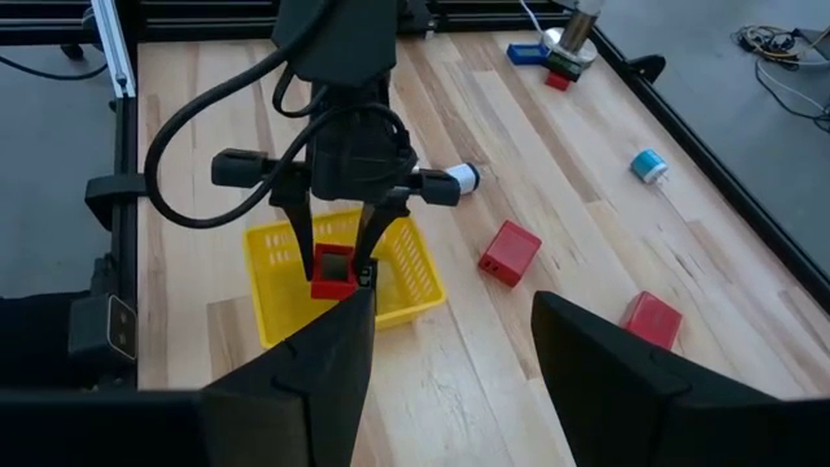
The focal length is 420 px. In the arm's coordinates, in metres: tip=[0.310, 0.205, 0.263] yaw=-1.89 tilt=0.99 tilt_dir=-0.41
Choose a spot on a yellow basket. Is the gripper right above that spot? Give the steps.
Yellow basket: at (410, 287)
Spot straight below the gripper: (380, 459)
Offset right in the picture ≈ 0.020 m
Offset up in the picture ≈ 0.150 m
Picture right, in the arm's axes = (cos(yaw), sin(yaw)) = (cos(-1.89), sin(-1.89)) = (-0.314, -0.949)
Picture up, in the arm's axes = (-sin(yaw), cos(yaw)) = (0.949, -0.314)
Move = offset right × picture right + offset up × picture up = 0.020 × (-0.314, -0.949) + 0.150 × (0.949, -0.314) = (0.136, -0.066) m
New position = tip + move = (0.310, 0.205) + (0.136, -0.066) = (0.446, 0.139) m
Length of the move = √(0.136² + (-0.066)²) = 0.151 m
Lined up (within 0.02 m)? 0.151 ≥ 0.02, so no
